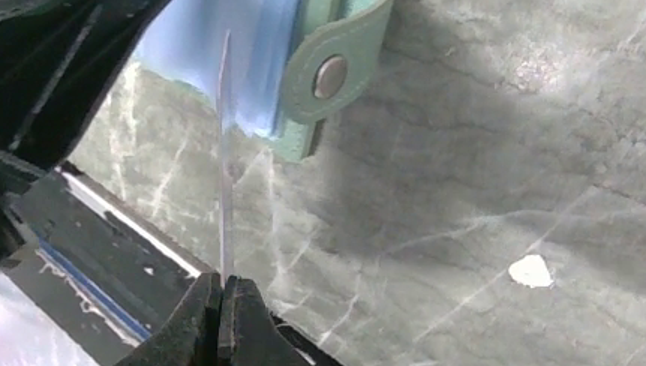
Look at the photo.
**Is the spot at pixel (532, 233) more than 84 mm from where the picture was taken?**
yes

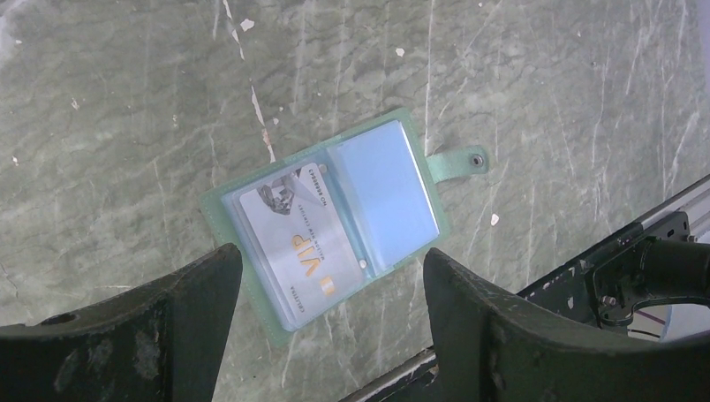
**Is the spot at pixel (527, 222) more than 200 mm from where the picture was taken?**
yes

